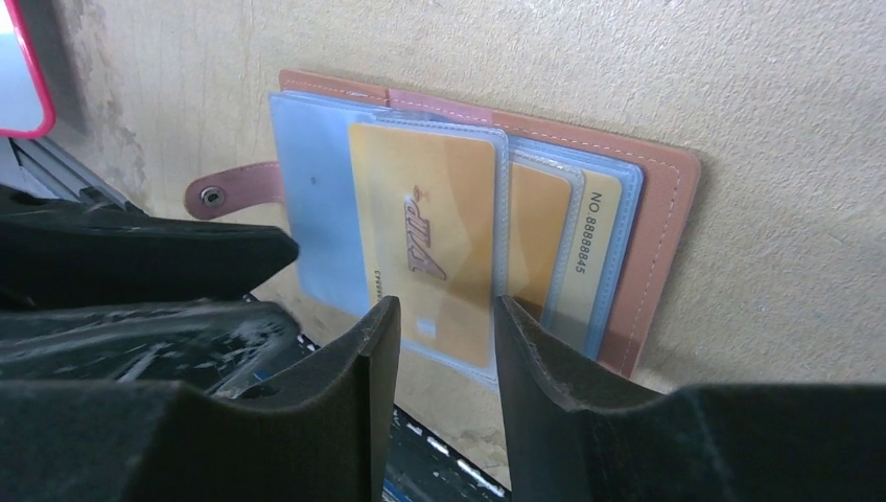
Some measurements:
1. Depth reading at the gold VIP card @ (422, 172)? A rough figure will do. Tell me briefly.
The distance between the lens and the gold VIP card @ (422, 172) is 6 inches.
